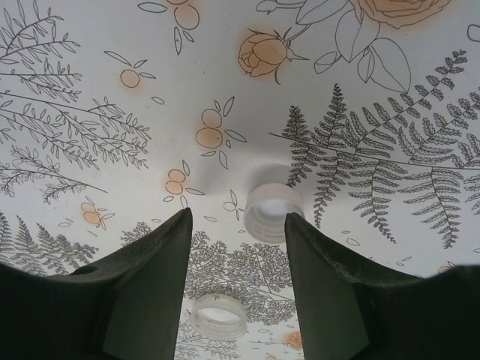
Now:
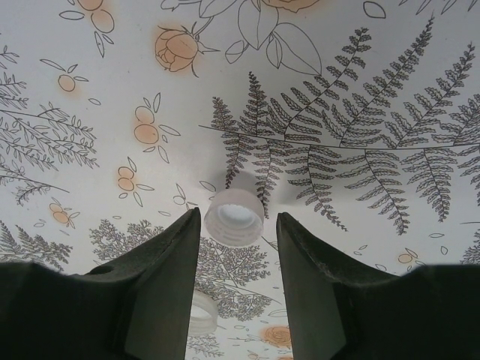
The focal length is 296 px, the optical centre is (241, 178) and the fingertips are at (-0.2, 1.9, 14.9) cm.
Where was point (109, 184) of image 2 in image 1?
[155, 186]
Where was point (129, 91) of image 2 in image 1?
[200, 92]
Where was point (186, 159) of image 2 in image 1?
[247, 166]
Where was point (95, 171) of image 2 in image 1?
[142, 172]
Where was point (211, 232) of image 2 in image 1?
[256, 239]
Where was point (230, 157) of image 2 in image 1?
[294, 167]
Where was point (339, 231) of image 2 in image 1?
[387, 243]
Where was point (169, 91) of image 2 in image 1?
[244, 96]
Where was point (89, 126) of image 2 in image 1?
[146, 125]
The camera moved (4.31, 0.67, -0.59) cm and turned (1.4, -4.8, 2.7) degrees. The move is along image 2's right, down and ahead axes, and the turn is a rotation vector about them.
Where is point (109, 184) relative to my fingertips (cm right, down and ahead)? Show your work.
Match in image 1: (155, 186)
Lens distortion: small
Corrected for the turn = (155, 186) rotated by (-1.4, 4.8, -2.7) degrees = (182, 196)
Shift in x = 182 - 109 = 73 px
Pixels from centre = 182 - 241 = -59 px
Depth = (focal length * move right - pixels from centre * move ahead) / shift = (296 * 4.31 - (-59) * (-0.59)) / 73 = (1275.76 - 34.81) / 73 = 1240.95 / 73 = 17.0 cm
Right of the camera = (x - centre x) * depth / focal length = (109 - 241) * 17.0 / 296 = -7.6 cm
Down from the camera = (y - centre y) * depth / focal length = (184 - 178) * 17.0 / 296 = 0.3 cm
From the fingertips = (right, down, depth) - fingertips = (-7.6, 0.3, 17.0) - (-0.2, 1.9, 14.9) = (-7.4, -1.6, 2.1) cm
If I closed now, would that point be between the fingertips? no
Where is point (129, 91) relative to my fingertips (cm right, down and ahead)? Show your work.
Match in image 1: (200, 92)
Lens distortion: small
Corrected for the turn = (200, 92) rotated by (-1.4, 4.8, -2.7) degrees = (221, 102)
Shift in x = 221 - 129 = 92 px
Pixels from centre = 221 - 241 = -20 px
Depth = (focal length * move right - pixels from centre * move ahead) / shift = (296 * 4.31 - (-20) * (-0.59)) / 92 = (1275.76 - 11.8) / 92 = 1263.96 / 92 = 13.7 cm
Right of the camera = (x - centre x) * depth / focal length = (129 - 241) * 13.7 / 296 = -5.2 cm
Down from the camera = (y - centre y) * depth / focal length = (91 - 178) * 13.7 / 296 = -4.0 cm
From the fingertips = (right, down, depth) - fingertips = (-5.2, -4.0, 13.7) - (-0.2, 1.9, 14.9) = (-5.0, -5.9, -1.2) cm
If I closed now, would that point be between the fingertips? no
